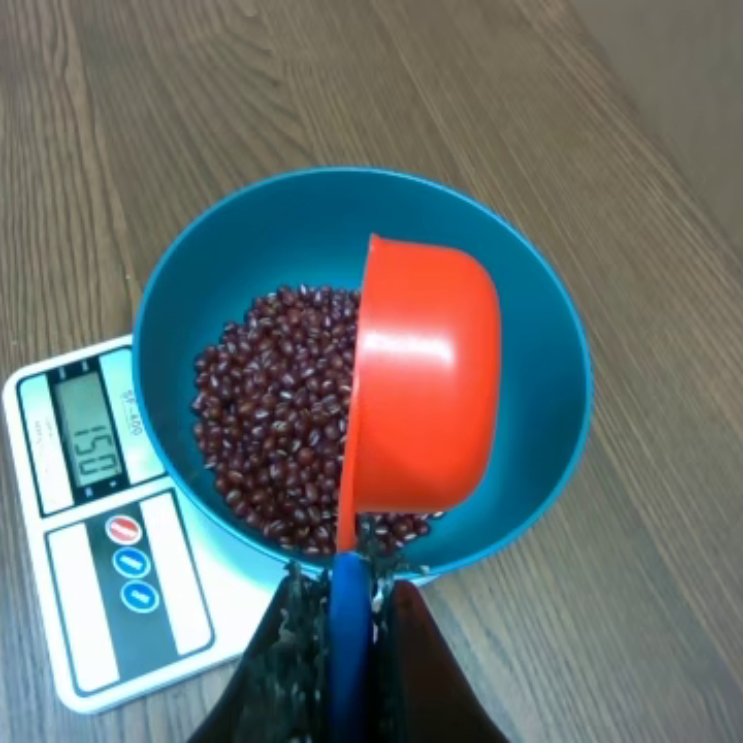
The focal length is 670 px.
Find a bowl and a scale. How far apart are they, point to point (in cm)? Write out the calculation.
Bowl: at (285, 234), depth ≈ 29.3 cm
Scale: at (153, 585), depth ≈ 27.1 cm
Offset in the image plane ≈ 15.5 cm
Depth offset = 29.3 - 27.1 = 2.2 cm
Straight-line distance = √(offset in the image plane² + depth offset²) = √(15.5² + 2.2²) = 15.7 cm
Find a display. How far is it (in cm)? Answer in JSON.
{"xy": [89, 436], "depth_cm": 29.7}
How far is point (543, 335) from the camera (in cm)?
27.5
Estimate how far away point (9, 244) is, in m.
0.353
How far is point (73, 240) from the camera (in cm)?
36.0
